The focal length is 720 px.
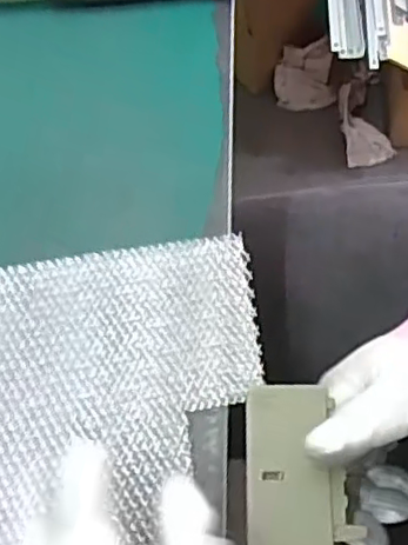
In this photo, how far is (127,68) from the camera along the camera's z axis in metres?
0.456

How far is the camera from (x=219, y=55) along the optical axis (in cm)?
45.4

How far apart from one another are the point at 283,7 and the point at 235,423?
91.6 cm

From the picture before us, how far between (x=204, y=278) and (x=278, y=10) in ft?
2.828

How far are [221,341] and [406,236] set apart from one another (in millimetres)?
219

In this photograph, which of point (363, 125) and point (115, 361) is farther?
point (363, 125)

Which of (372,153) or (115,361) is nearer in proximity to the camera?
(115,361)

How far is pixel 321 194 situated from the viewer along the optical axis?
590 mm

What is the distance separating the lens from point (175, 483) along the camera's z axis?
1.029 feet

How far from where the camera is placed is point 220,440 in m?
0.379

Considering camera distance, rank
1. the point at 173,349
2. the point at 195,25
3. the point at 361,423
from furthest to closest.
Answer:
the point at 195,25 → the point at 173,349 → the point at 361,423

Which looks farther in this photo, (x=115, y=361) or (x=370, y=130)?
(x=370, y=130)

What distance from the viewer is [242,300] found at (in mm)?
395

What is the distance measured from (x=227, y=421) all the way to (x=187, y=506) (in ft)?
0.256

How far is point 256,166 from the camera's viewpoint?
1221 mm

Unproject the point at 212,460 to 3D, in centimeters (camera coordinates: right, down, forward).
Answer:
(0.5, 9.3, 37.7)

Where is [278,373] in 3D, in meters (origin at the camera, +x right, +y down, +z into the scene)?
(0.057, 0.076, 0.558)

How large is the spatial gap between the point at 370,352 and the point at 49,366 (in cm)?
16.8

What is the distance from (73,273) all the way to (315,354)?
0.227 m

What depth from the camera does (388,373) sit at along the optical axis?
370 mm

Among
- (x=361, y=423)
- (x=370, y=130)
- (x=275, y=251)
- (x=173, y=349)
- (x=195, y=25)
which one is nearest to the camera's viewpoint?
(x=361, y=423)

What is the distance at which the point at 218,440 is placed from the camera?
1.243 feet

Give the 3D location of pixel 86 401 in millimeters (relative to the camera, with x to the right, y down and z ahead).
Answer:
(-59, 64, 384)
